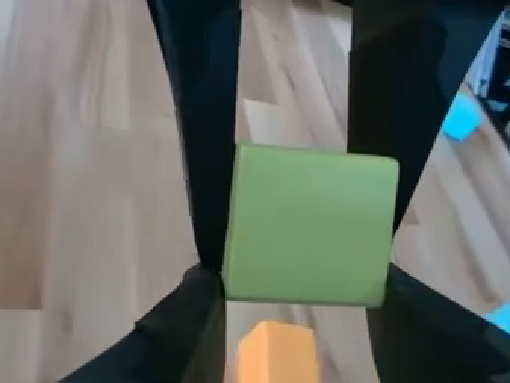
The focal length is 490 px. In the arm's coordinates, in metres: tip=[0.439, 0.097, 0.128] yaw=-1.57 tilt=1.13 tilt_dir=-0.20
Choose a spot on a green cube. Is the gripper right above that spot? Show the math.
Green cube: at (312, 223)
Going straight down, the gripper lands at: (298, 288)
Gap right in the picture ~ -0.008 m (measured parallel to the ground, though from here the point appears right of the landing spot)
Gap up in the picture ~ -0.001 m
Picture right, in the arm's axes = (cos(yaw), sin(yaw)) = (cos(-1.57), sin(-1.57)) = (0.001, -1.000)
Picture up, in the arm's axes = (-sin(yaw), cos(yaw)) = (1.000, 0.001)
Move = gap right * picture right + gap up * picture up = -0.008 * (0.001, -1.000) + (-0.001) * (1.000, 0.001) = (-0.001, 0.008) m
Goal = tip + move = (0.439, 0.097) + (-0.001, 0.008) = (0.438, 0.105) m
Distance to move = sqrt((-0.001)**2 + 0.008**2) = 0.008 m
Lined up (within 0.02 m)? 0.008 < 0.02, so yes
